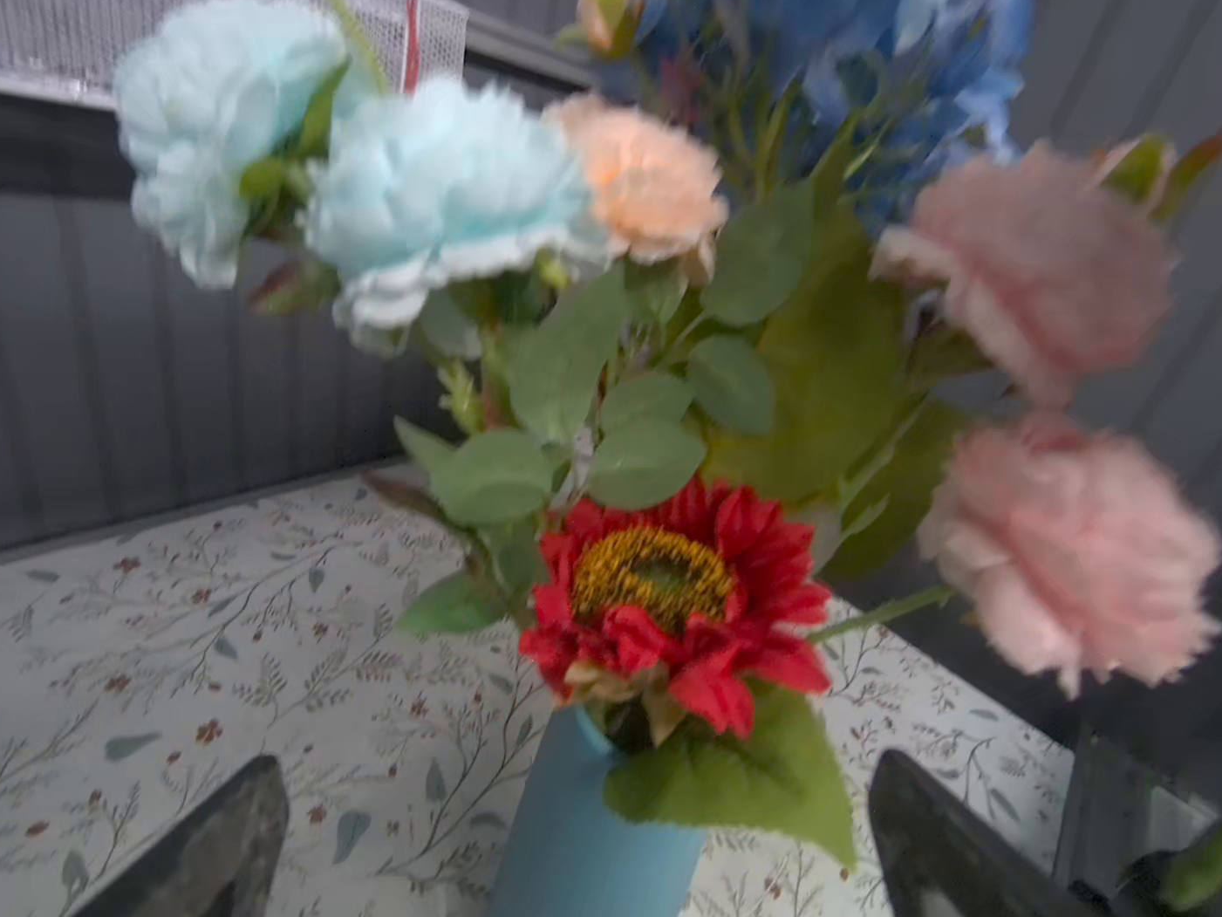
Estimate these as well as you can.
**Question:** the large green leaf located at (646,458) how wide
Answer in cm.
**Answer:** Something like 3cm.

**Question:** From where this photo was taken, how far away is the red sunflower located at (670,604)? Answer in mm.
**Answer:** That's 172mm.

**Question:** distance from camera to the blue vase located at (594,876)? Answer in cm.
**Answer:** It's roughly 25cm from the lens.

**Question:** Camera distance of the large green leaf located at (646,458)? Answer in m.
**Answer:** Roughly 0.20m from the viewpoint.

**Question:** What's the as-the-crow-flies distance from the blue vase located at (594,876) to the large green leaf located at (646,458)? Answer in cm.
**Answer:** It's about 18cm.

